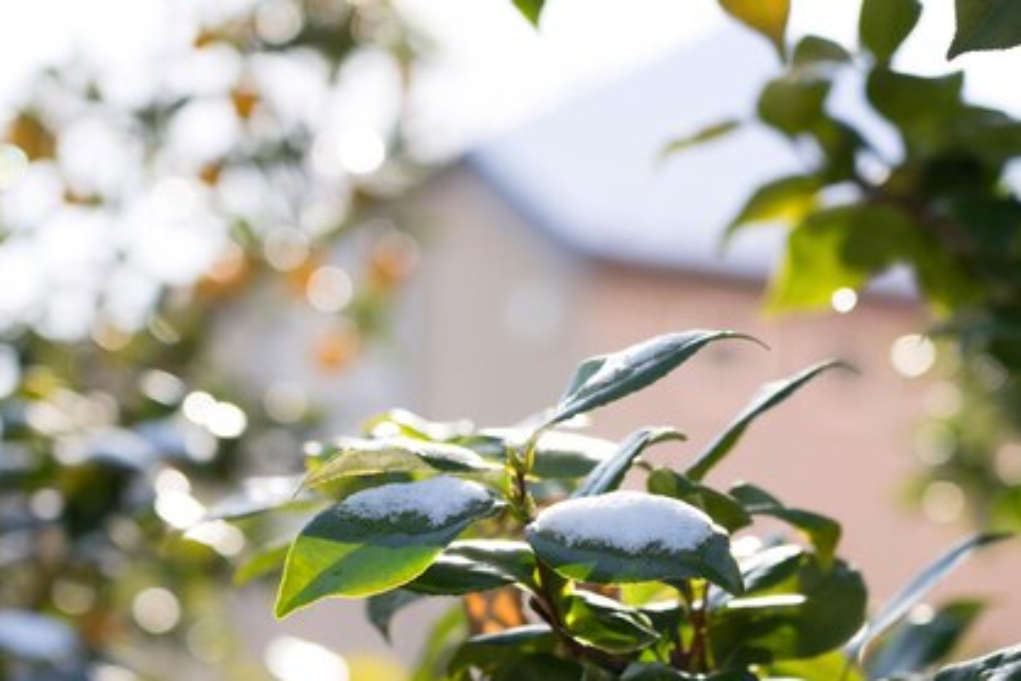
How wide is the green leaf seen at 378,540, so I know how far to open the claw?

Just about 34 mm.

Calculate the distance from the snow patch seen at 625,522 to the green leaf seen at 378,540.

My estimate is 85 mm.

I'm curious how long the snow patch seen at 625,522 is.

About 59 mm.

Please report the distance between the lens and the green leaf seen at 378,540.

It's 1101 mm away.

